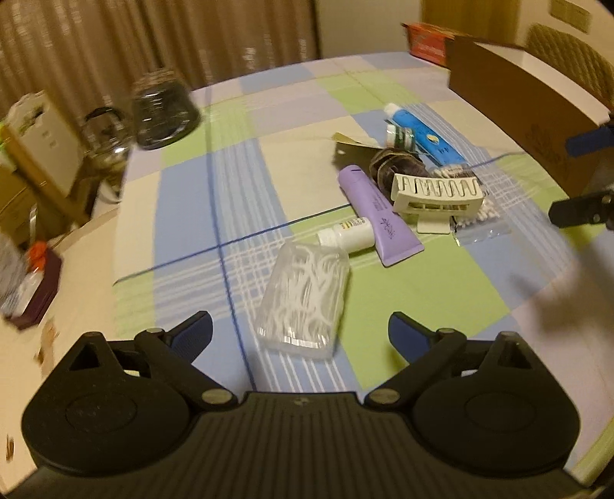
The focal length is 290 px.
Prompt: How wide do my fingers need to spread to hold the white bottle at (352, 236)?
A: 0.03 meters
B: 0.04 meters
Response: A

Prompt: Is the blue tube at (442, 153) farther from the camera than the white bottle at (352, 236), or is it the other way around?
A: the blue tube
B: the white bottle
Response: A

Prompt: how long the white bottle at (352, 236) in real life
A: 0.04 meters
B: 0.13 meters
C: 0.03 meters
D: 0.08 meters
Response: A

